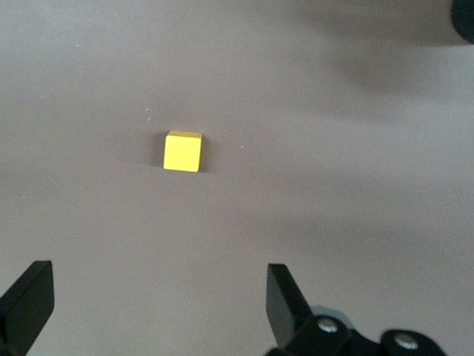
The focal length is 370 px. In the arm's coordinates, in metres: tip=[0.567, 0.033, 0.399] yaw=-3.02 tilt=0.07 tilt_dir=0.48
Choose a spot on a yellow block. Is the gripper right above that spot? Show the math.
Yellow block: pixel (181, 145)
Where the gripper would land: (195, 146)
Error right in the image ≈ -0.019 m
Error up in the image ≈ 0.001 m
Image right, in the arm's axes = (cos(yaw), sin(yaw)) = (cos(-3.02), sin(-3.02)) = (-0.993, -0.121)
Image up, in the arm's axes = (-sin(yaw), cos(yaw)) = (0.121, -0.993)
Move = error right × image right + error up × image up = -0.019 × (-0.993, -0.121) + 0.001 × (0.121, -0.993) = (0.019, 0.001) m
Goal = tip + move = (0.567, 0.033) + (0.019, 0.001) = (0.586, 0.034) m
Length of the move = √(0.019² + 0.001²) = 0.019 m
Lined up (within 0.02 m)? 0.019 < 0.02, so yes
